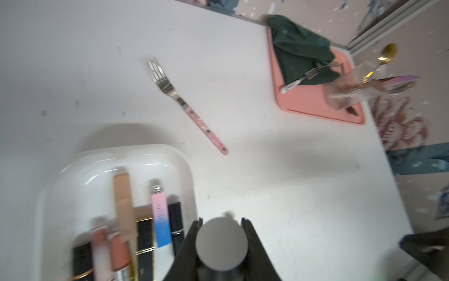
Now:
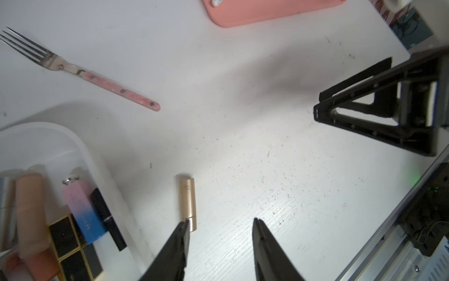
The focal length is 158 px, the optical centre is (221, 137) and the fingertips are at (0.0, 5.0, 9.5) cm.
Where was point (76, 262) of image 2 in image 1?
[146, 260]
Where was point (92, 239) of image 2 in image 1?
[160, 245]
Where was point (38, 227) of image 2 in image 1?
[131, 220]
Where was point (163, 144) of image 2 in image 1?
[221, 183]
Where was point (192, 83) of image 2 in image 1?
[252, 143]
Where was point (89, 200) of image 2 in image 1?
[167, 210]
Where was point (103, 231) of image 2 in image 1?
[170, 240]
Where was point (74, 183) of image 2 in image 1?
[161, 192]
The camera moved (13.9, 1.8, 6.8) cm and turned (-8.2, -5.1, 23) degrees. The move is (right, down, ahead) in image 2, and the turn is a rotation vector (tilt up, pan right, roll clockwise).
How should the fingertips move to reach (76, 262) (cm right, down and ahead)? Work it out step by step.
Match in image 1: (146, 260)
Lens distortion: small
Without the rotation = (146, 260) rotated by (8.2, 5.1, -23) degrees = (211, 239)
Disparity in x = 211 - 76 = 135 px
Pixels from centre = 211 - 221 = -10 px
Depth = (focal length * move right - pixels from centre * move ahead) / disparity = (158 * 13.9 - (-10) * 6.8) / 135 = (2196.2 - (-68)) / 135 = 2264.2 / 135 = 16.8 cm
Right of the camera ≈ -15.5 cm
Down from the camera ≈ 12.6 cm
From the fingertips = (right, down, depth) - fingertips = (-15.5, 12.6, 16.8) - (0.0, 5.0, 9.5) = (-15.5, 7.6, 7.3) cm
If I closed now, would that point be between the fingertips? no
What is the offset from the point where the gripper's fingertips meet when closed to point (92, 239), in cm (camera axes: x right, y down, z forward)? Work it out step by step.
Match in image 1: (160, 245)
Lens distortion: small
Without the rotation = (160, 245) rotated by (8.2, 5.1, -23) degrees = (217, 224)
Disparity in x = 217 - 92 = 125 px
Pixels from centre = 217 - 221 = -4 px
Depth = (focal length * move right - pixels from centre * move ahead) / disparity = (158 * 13.9 - (-4) * 6.8) / 125 = (2196.2 - (-27.2)) / 125 = 2223.4 / 125 = 17.8 cm
Right of the camera ≈ -14.6 cm
Down from the camera ≈ 10.8 cm
From the fingertips = (right, down, depth) - fingertips = (-14.6, 10.8, 17.8) - (0.0, 5.0, 9.5) = (-14.6, 5.8, 8.3) cm
If I closed now, would that point be between the fingertips? no
